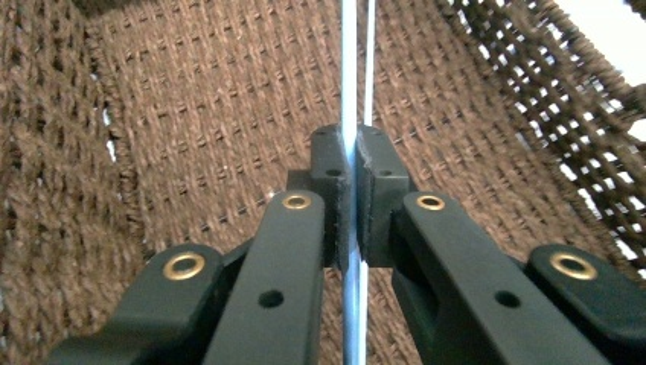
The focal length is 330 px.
Question: Which would the camera see as farther away: the surface at (116, 87) or the surface at (159, 320)?
Answer: surface at (116, 87)

Question: Give me the difference in range between the surface at (244, 178) and the surface at (47, 172), the first being farther. (in inches) Just the number.
Answer: 2.8

Question: Let me check the distance from the surface at (244, 178) to the surface at (159, 320). (in inches) Just the number.
Answer: 5.6

Question: Find the distance between the surface at (220, 34) and the camera. (in inches) Just the number.
Answer: 8.7

Question: How far back from the lens is the surface at (608, 37) in inches? Just the number.
Answer: 10.1

